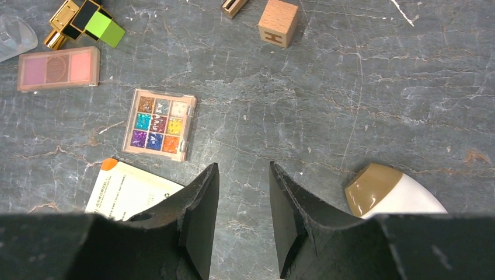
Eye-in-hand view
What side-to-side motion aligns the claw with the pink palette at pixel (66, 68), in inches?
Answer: 8.3 inches to the left to line up with the pink palette at pixel (66, 68).
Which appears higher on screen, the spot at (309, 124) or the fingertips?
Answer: In the photo, the spot at (309, 124) appears higher than the fingertips.
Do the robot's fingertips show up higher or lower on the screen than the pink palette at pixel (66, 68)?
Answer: In the frame, the robot's fingertips appear lower than the pink palette at pixel (66, 68).
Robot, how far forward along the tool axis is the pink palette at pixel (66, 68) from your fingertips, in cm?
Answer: 17.1 centimeters from the fingertips.
